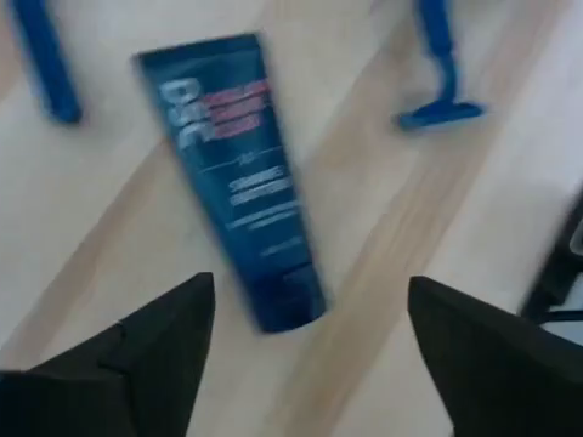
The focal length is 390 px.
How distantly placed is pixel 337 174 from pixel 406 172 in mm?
34

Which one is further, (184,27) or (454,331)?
(184,27)

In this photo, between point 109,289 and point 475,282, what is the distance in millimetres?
162

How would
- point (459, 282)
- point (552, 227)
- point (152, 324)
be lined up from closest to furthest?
1. point (152, 324)
2. point (459, 282)
3. point (552, 227)

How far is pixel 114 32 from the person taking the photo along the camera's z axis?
0.127 m

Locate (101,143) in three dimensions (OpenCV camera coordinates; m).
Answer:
(-0.063, -0.025, 0.127)

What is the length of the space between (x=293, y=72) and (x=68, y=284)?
0.110m

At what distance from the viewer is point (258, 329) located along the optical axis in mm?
151

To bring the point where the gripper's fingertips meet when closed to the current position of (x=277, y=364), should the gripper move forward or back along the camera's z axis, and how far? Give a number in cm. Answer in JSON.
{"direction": "forward", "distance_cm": 4.5}

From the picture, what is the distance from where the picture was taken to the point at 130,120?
130 millimetres

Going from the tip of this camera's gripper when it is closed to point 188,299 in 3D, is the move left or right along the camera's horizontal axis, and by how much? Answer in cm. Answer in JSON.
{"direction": "left", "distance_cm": 2.9}

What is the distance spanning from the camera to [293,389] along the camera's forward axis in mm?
158

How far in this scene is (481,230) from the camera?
0.191 meters

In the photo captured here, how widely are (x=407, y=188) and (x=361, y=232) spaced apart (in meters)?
0.030

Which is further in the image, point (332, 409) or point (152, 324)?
point (332, 409)

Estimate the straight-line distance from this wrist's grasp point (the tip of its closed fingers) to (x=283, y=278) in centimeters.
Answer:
3.3

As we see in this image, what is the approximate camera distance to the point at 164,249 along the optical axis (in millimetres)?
137

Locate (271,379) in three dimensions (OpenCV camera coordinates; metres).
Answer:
(-0.008, 0.064, 0.154)

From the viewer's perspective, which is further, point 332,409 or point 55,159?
point 332,409

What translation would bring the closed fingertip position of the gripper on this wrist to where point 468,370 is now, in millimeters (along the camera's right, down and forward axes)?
(30, 11, -29)

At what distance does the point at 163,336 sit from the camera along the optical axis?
70mm

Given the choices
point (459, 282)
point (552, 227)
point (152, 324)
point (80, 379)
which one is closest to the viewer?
point (80, 379)

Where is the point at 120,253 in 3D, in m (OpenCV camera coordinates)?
(-0.058, 0.012, 0.131)

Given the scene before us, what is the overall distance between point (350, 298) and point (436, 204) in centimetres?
5.9

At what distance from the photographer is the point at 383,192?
16.9 cm

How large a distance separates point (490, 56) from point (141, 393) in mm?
202

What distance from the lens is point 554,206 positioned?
0.209m
